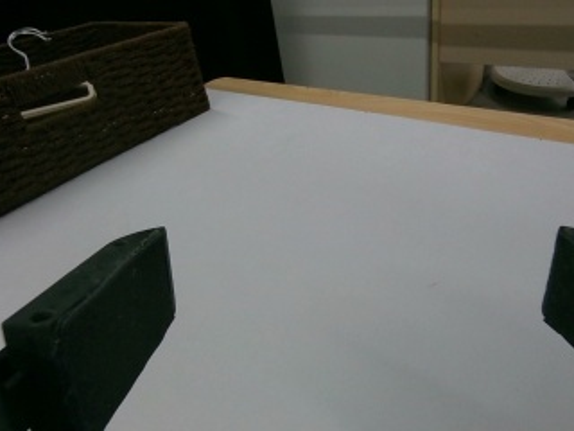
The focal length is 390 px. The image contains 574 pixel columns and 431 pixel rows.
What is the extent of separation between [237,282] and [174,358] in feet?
0.215

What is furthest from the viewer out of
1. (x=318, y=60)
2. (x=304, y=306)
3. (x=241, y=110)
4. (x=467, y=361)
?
(x=318, y=60)

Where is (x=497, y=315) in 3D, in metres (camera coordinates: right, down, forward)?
(0.125, 0.059, 0.219)

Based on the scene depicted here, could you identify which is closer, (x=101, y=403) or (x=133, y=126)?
(x=101, y=403)

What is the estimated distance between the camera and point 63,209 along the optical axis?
0.423m

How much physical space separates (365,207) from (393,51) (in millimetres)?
1334

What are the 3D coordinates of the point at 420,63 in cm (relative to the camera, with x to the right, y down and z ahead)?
(50.3, -57.0, 142.1)

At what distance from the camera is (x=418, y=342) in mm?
217

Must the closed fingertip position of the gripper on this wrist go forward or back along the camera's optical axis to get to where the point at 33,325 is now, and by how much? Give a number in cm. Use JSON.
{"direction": "back", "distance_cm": 5.1}

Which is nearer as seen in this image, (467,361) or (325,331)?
(467,361)

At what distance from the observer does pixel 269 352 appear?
9.20 inches

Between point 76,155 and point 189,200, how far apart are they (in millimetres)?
174

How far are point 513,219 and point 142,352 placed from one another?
28.0cm

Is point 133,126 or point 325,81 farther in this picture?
point 325,81

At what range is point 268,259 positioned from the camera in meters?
0.299

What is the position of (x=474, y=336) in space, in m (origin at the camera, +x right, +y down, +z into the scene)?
(0.107, 0.069, 0.212)

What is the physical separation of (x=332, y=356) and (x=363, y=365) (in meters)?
0.018

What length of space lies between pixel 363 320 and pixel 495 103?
1810 mm

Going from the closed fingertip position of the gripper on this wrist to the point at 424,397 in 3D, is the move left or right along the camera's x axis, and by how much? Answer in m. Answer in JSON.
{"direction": "right", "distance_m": 0.051}

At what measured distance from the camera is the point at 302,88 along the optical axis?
633 mm

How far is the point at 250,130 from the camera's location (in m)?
0.498

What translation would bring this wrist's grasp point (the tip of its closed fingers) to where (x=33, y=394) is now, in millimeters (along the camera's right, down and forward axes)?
(-57, 18, -49)

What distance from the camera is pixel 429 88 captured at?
145.4 centimetres

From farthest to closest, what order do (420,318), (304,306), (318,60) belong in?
(318,60) > (304,306) > (420,318)

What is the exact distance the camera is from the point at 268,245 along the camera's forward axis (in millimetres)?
313

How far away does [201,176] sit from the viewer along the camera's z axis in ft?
1.384

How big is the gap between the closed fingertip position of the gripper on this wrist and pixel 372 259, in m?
0.172
